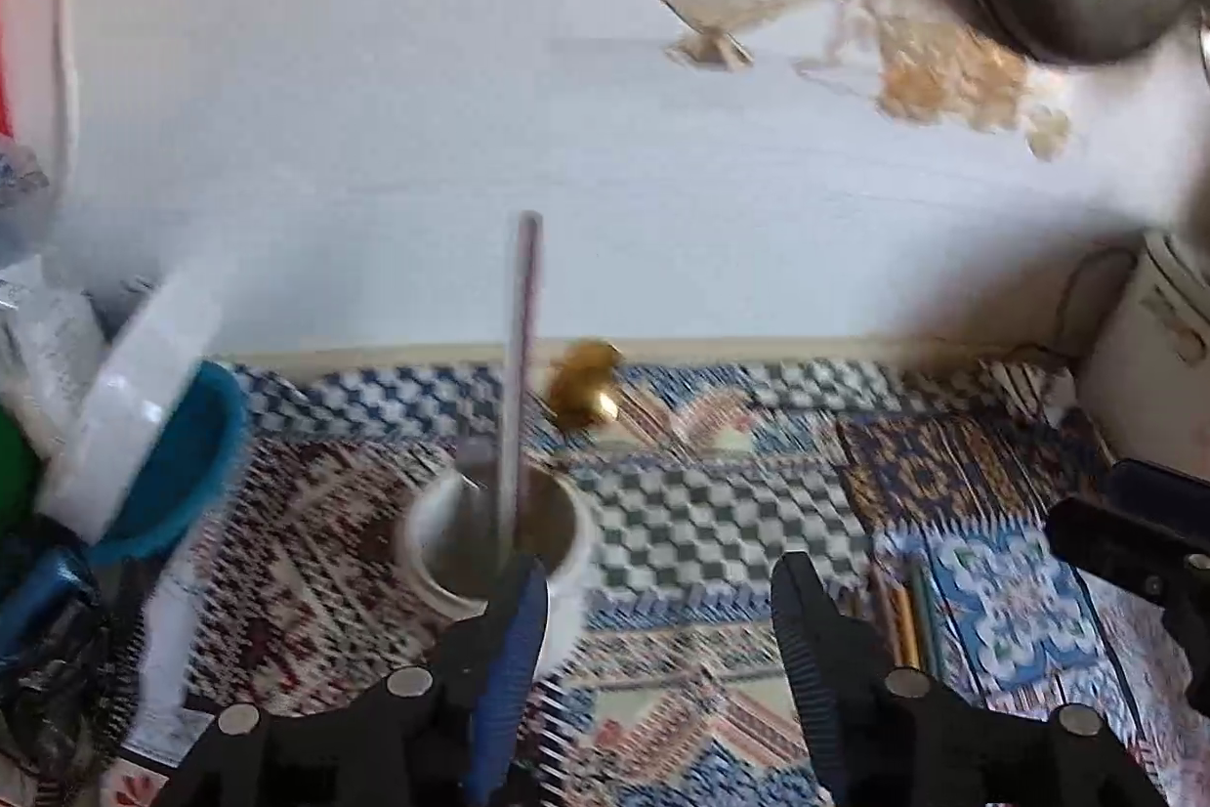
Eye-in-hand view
grip width for the gold spoon (centimeters) ... 3.3
